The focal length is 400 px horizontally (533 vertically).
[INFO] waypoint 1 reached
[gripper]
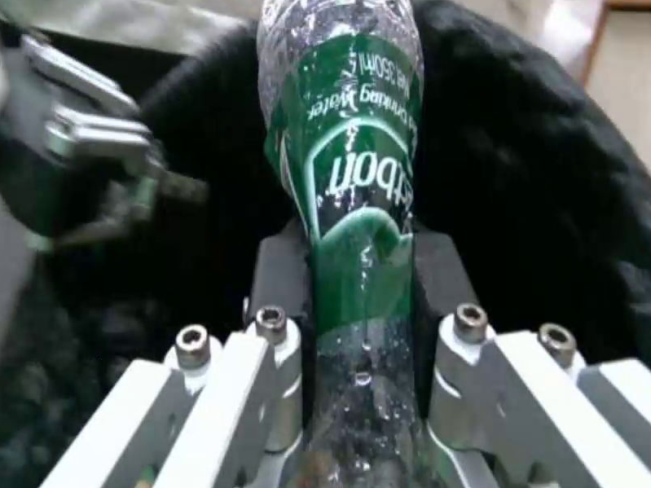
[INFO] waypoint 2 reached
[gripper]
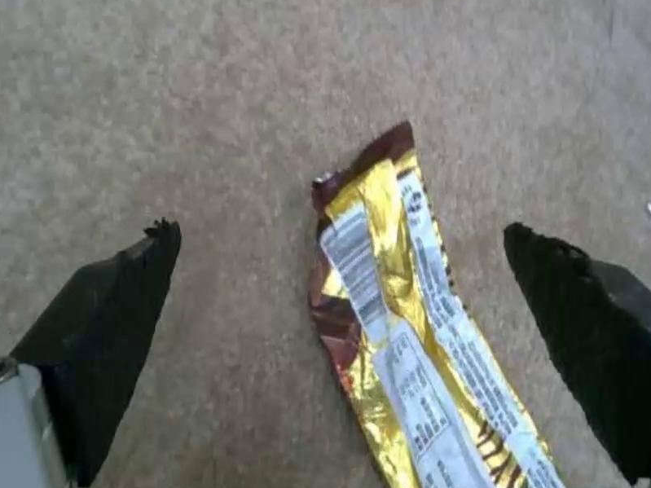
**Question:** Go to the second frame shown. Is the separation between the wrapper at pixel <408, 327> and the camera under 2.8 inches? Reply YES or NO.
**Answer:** NO

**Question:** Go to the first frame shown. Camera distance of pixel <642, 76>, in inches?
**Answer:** 19.7

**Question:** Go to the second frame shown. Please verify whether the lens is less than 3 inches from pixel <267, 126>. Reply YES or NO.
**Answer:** NO

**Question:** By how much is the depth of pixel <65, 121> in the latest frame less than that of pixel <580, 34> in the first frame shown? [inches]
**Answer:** 18.3

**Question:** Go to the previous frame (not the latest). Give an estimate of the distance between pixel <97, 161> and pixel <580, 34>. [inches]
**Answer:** 27.7

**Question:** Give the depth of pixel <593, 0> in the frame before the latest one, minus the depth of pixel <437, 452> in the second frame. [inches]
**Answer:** 18.0

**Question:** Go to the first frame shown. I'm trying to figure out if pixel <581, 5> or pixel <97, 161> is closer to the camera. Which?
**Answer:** pixel <97, 161>

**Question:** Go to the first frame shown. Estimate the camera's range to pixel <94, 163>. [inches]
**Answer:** 6.2

